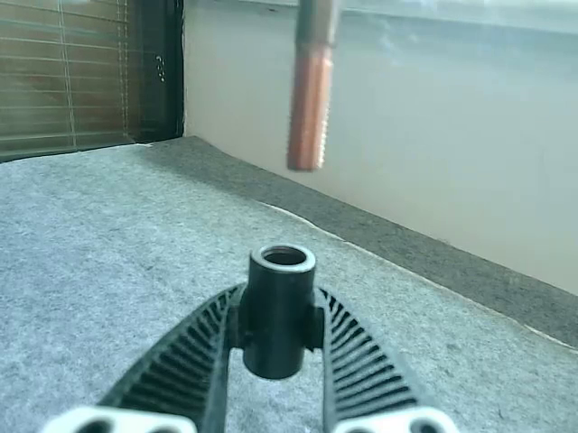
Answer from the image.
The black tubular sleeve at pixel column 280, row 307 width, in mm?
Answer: 21
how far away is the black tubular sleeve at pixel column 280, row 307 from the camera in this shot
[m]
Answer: 0.112
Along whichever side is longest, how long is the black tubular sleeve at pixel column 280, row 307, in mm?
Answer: 40
